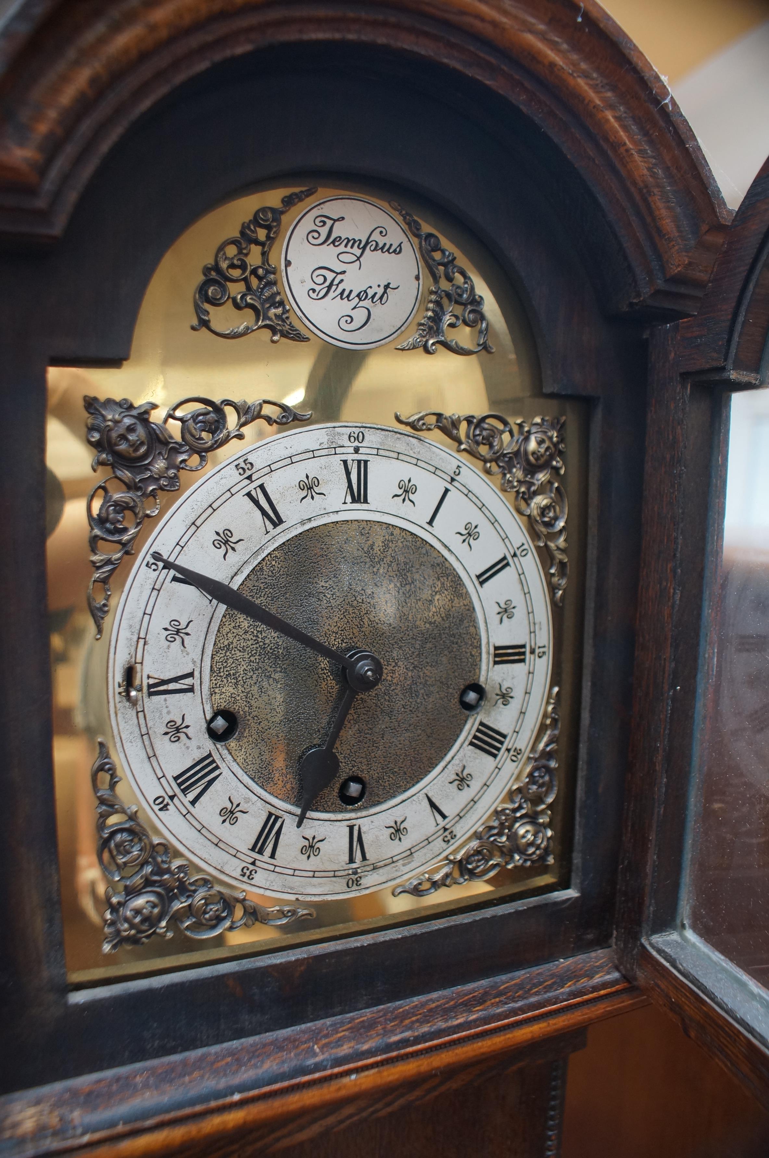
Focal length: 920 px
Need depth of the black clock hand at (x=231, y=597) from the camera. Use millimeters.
~356 millimeters
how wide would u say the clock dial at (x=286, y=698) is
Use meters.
~0.20 meters
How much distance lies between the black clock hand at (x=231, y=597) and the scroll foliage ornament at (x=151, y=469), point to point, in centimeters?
~6 centimeters
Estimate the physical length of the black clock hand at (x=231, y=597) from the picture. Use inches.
~4 inches
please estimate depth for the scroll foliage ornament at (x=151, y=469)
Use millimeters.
~349 millimeters
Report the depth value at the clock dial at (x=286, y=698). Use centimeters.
~37 centimeters
